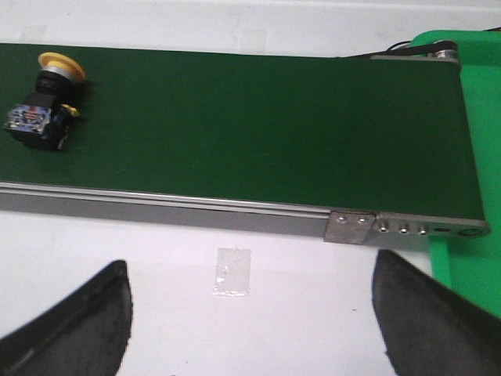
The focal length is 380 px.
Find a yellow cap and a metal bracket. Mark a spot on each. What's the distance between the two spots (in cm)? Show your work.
Yellow cap: pixel (52, 59), depth: about 32.7 cm
Metal bracket: pixel (348, 227), depth: about 30.0 cm
Gap in the image plane: about 28.1 cm
Depth gap = 32.7 - 30.0 = 2.7 cm
Total distance = sqrt(gap in the image plane^2 + depth gap^2) = sqrt(28.1^2 + 2.7^2) = 28.2 cm
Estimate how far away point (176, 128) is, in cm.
32.1
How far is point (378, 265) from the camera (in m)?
0.110
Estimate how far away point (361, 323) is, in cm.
30.8
